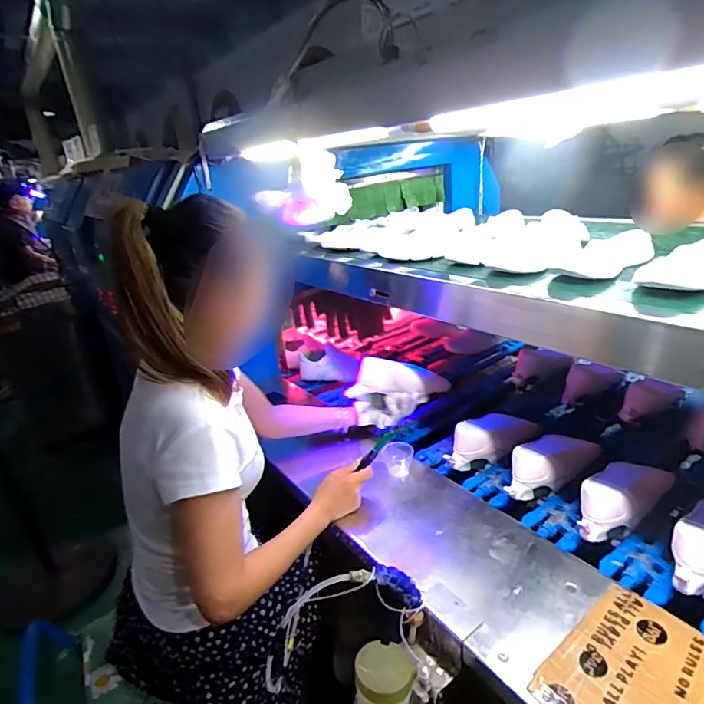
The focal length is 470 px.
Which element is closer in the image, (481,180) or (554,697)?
(554,697)

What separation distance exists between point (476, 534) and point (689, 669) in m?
0.30

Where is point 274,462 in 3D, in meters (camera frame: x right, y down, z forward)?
(-0.173, 0.249, 1.058)

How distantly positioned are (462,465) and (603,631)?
388mm

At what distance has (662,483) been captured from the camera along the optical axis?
0.81 metres

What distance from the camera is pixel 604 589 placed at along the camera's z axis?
0.65 m

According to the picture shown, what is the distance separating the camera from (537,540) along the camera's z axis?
2.450ft

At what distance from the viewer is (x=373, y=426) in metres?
1.05

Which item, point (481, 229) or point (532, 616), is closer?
point (532, 616)

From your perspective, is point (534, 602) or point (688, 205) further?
point (688, 205)

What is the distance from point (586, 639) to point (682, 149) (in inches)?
55.18

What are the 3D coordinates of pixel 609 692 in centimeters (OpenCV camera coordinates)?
(29.3, 38.7, 53.6)

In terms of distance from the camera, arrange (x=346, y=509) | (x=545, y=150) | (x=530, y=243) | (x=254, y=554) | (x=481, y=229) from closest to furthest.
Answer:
1. (x=254, y=554)
2. (x=346, y=509)
3. (x=530, y=243)
4. (x=481, y=229)
5. (x=545, y=150)

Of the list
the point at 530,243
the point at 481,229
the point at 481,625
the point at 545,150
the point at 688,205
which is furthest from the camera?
the point at 545,150

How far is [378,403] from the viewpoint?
40.19 inches

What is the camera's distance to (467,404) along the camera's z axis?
118.8 centimetres

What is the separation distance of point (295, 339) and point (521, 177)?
38.43 inches

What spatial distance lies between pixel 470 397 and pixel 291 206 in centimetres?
65.6

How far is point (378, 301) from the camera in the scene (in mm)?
1557

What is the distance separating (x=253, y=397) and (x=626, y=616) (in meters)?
0.72

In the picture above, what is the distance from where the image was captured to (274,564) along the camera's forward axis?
0.72 meters

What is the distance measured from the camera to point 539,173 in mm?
1642

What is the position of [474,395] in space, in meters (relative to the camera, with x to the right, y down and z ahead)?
(0.314, 0.111, 1.208)
